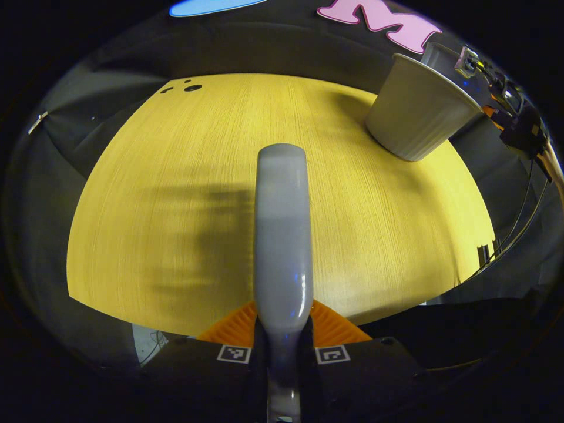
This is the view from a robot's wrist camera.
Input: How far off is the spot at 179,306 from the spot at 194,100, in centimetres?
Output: 49.5 centimetres.
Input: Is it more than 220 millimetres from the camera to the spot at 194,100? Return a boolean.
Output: True
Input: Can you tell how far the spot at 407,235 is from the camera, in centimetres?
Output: 26.0 centimetres.
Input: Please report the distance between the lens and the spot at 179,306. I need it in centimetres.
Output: 17.6 centimetres.
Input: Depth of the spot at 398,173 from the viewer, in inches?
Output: 12.6 inches.
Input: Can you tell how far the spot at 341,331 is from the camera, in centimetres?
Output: 8.6 centimetres.
